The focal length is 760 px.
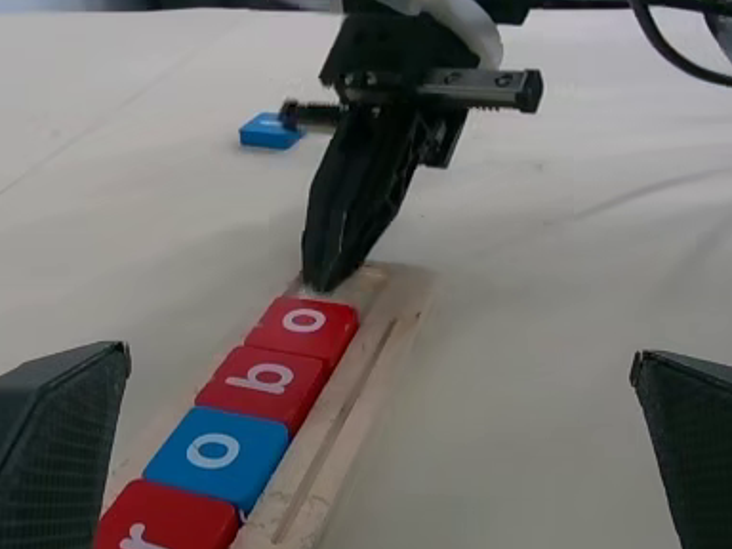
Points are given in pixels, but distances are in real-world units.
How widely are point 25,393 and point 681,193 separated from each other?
1.167 feet

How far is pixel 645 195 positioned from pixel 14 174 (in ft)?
1.120

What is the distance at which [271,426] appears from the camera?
21.2 cm

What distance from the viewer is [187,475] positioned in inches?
7.70

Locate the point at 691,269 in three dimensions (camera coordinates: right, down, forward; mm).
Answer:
(132, -1, 311)

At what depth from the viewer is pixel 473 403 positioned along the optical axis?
24.4 centimetres

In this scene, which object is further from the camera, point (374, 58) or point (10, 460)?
point (374, 58)

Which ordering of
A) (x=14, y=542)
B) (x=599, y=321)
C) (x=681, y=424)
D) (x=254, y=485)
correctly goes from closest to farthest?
(x=14, y=542)
(x=681, y=424)
(x=254, y=485)
(x=599, y=321)

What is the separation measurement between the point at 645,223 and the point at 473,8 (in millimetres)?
130

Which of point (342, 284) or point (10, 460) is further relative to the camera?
point (342, 284)

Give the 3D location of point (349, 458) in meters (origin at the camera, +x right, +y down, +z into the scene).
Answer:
(-0.005, 0.053, 0.213)

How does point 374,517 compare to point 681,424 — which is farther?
point 374,517

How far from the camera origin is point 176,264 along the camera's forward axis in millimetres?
327

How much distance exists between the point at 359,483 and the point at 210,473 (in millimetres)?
44

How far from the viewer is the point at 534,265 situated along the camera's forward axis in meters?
0.317

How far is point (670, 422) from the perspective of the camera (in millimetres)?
95

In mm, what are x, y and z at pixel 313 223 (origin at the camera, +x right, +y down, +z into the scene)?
(-20, -19, 284)

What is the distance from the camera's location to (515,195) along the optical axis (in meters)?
0.376

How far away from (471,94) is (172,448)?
163mm

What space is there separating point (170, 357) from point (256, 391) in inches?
2.24

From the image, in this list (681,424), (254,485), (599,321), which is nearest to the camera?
(681,424)

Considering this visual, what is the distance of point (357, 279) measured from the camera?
0.292 meters

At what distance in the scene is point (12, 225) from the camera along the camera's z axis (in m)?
0.368
